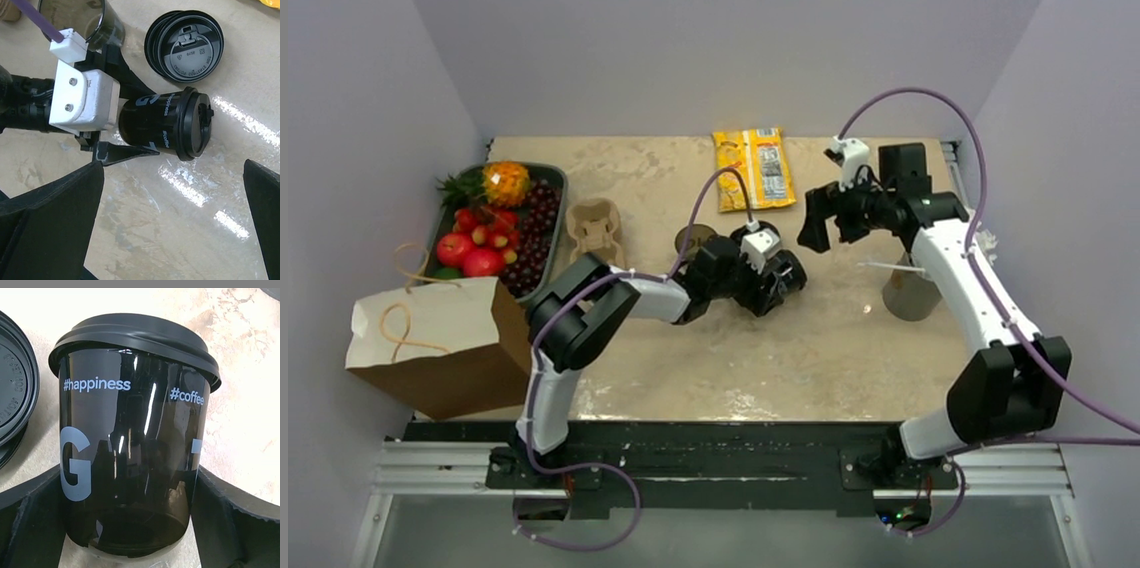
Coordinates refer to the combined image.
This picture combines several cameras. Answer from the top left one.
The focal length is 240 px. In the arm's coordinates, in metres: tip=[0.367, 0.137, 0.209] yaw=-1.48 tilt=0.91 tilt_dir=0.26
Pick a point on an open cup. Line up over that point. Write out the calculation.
Open cup: at (79, 13)
Spot straight below the gripper: (198, 153)
Error right in the image: about -0.170 m
Error up in the image: about 0.194 m
Image right, in the arm's axes = (cos(yaw), sin(yaw)) = (cos(-1.48), sin(-1.48)) = (0.091, -0.996)
Image up, in the arm's axes = (-sin(yaw), cos(yaw)) = (0.996, 0.091)
Move = error right * image right + error up * image up = -0.170 * (0.091, -0.996) + 0.194 * (0.996, 0.091) = (0.178, 0.187) m
Goal = tip + move = (0.367, 0.137) + (0.178, 0.187) = (0.545, 0.324) m
Length of the move = sqrt(0.178^2 + 0.187^2) = 0.258 m
Lined up to begin with (within 0.02 m)? 0.258 >= 0.02, so no
